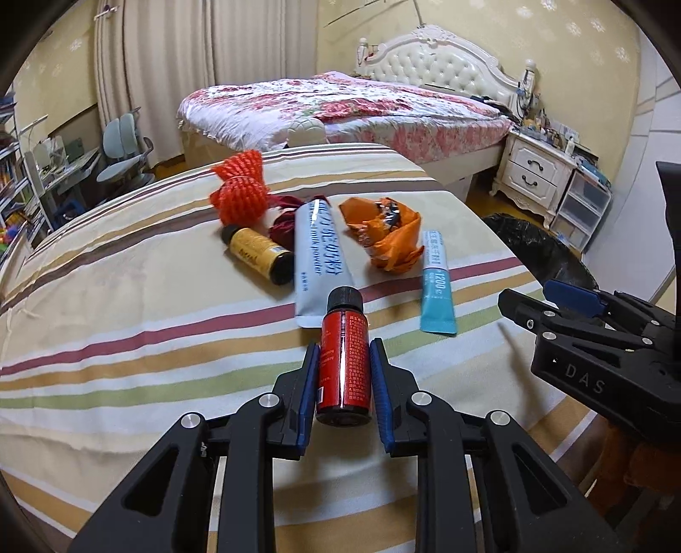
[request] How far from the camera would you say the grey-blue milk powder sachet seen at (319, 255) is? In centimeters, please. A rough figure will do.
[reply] 16 centimeters
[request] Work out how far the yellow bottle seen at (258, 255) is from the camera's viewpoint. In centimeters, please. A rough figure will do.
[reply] 16 centimeters
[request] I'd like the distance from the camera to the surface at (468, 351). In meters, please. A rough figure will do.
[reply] 0.14 meters
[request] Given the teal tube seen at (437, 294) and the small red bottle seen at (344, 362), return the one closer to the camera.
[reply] The small red bottle
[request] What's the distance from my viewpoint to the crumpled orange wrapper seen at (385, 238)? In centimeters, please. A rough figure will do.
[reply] 16 centimeters
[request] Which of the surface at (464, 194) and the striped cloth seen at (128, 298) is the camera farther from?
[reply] The surface at (464, 194)
